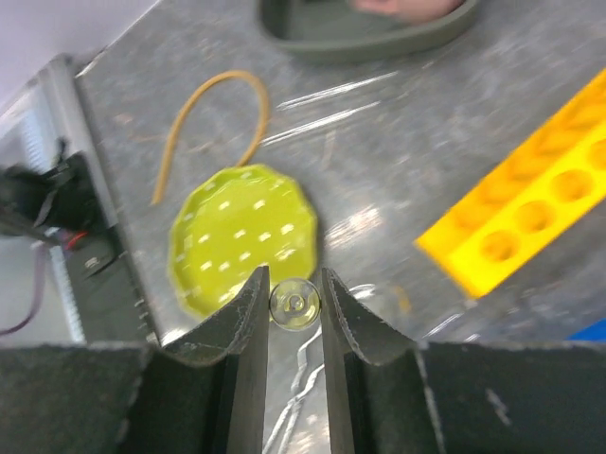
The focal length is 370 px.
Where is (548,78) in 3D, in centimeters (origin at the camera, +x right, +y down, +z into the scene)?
(24.1, -14.5, 35.7)

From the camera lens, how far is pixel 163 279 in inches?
19.36

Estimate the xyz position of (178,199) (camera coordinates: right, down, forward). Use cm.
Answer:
(-16.7, -3.9, 50.3)

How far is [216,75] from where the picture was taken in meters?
0.512

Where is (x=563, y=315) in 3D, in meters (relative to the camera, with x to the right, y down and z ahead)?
(0.232, 0.078, 0.324)

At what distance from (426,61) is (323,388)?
0.372 m

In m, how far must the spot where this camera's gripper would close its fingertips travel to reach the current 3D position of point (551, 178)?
0.223

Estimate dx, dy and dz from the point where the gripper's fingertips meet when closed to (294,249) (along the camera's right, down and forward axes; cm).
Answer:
(-0.6, 0.3, 26.9)

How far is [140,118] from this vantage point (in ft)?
1.818

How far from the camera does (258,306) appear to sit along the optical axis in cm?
10.3

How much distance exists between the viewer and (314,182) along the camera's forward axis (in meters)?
0.432

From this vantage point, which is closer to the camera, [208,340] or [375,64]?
[208,340]

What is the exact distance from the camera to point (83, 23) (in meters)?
0.628

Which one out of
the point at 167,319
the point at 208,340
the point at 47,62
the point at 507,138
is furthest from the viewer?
the point at 47,62

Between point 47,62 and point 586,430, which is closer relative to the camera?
point 586,430

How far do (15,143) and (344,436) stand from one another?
2.658ft

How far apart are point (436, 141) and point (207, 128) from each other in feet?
0.974

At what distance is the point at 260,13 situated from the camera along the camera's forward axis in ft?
1.403

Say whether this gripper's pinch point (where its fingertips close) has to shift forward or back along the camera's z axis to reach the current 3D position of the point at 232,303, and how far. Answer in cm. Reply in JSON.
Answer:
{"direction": "back", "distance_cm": 4.4}

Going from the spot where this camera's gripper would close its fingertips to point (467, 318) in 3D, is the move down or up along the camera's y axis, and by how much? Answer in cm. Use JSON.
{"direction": "down", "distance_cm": 6.6}

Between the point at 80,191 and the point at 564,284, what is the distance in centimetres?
61.0

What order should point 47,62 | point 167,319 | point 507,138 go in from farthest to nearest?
point 47,62 > point 167,319 > point 507,138

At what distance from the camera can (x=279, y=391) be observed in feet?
1.341

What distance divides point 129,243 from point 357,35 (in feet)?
1.347

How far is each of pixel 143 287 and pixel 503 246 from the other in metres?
0.437

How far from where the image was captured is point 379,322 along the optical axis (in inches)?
3.55
